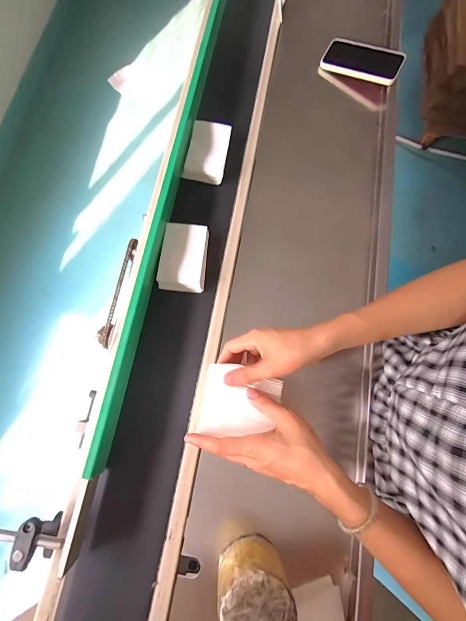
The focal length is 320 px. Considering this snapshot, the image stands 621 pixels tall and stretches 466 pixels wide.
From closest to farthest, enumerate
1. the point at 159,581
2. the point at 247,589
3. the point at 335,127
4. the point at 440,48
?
the point at 247,589
the point at 159,581
the point at 335,127
the point at 440,48

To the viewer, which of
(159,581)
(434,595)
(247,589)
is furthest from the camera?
(159,581)

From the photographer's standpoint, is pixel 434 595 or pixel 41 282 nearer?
pixel 434 595

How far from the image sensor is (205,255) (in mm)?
515

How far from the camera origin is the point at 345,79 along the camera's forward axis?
656mm

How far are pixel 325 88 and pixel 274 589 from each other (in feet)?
2.76

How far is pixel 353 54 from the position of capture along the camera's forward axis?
664 mm

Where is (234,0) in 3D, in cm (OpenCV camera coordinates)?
(0.4, -69.6, 70.6)

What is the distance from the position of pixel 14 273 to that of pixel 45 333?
0.34 meters

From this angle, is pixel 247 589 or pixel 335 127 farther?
pixel 335 127

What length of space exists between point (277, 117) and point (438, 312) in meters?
0.49

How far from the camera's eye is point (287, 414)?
1.197 ft

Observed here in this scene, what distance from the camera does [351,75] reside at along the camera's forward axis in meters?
0.65

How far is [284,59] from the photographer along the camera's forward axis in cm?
64.2

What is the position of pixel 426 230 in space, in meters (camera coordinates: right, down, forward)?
(1.093, -0.454, 1.780)

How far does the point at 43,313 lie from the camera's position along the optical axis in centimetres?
167.0

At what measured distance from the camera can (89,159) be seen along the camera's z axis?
228.2 centimetres

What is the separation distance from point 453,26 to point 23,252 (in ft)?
7.69

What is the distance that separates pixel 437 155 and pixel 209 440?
6.537 feet

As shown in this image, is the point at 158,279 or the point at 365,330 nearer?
the point at 365,330

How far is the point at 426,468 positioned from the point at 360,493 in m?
0.08

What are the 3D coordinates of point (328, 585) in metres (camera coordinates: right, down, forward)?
(0.125, 0.360, 0.412)

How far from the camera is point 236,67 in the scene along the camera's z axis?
0.71 metres
